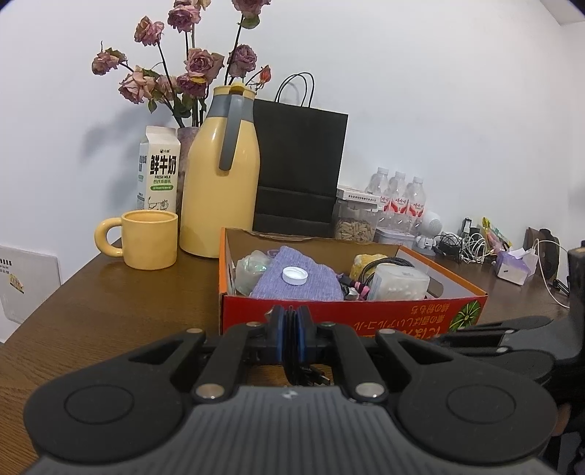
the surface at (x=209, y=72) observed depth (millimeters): 430
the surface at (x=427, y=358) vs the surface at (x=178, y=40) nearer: surface at (x=427, y=358)
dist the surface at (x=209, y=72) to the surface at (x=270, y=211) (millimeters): 332
